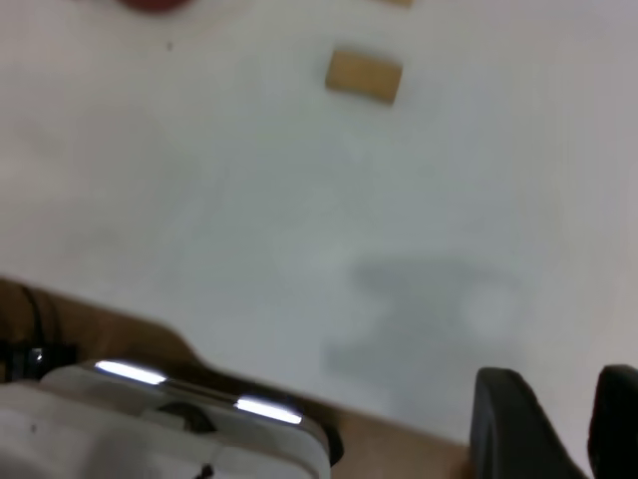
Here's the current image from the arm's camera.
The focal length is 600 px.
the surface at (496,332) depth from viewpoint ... 0.55m.
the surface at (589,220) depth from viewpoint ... 0.55m.
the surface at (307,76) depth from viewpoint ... 0.56m.
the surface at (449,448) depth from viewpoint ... 0.55m.
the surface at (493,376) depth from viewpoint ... 0.12m.
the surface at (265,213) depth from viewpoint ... 0.56m.
